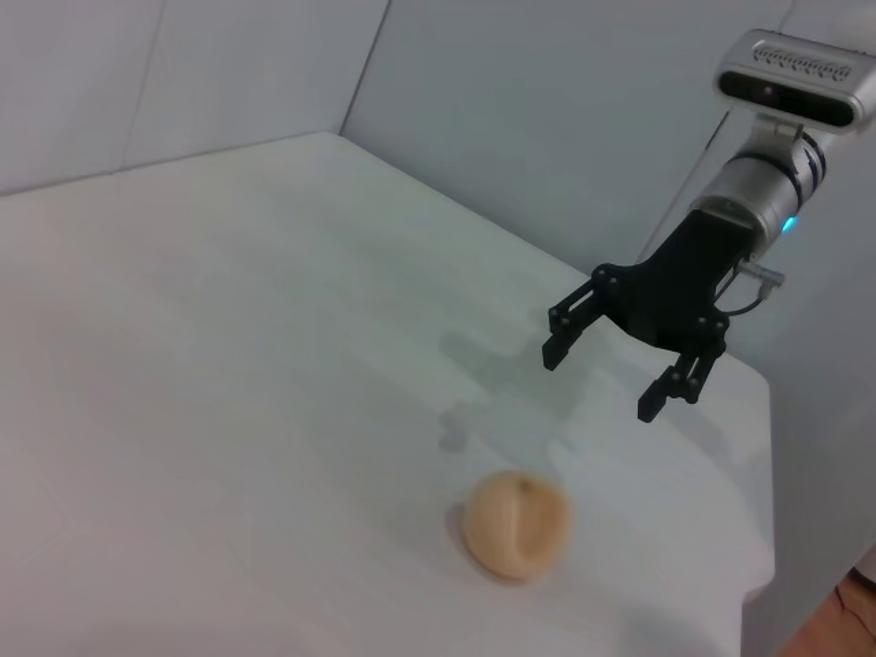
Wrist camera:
Would the pastry make it through a 0.04 m-wide passage?
(a) No (b) Yes
(a) No
